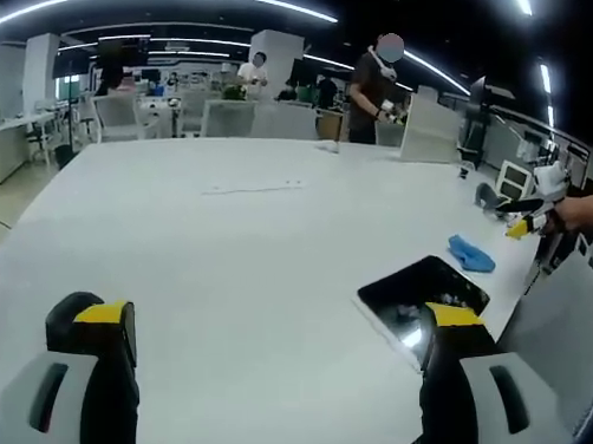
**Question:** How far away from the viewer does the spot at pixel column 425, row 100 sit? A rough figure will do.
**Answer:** The spot at pixel column 425, row 100 sits 1.14 meters from the camera.

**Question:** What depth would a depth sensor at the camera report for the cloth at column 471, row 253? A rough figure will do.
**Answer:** The distance between the lens and the cloth at column 471, row 253 is 0.46 meters.

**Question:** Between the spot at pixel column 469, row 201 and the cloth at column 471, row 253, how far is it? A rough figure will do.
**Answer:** The actual distance between the cloth at column 471, row 253 and the spot at pixel column 469, row 201 is close to 0.56 meters.

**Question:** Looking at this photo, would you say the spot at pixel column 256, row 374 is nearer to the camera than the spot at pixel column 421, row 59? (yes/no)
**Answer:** Yes.

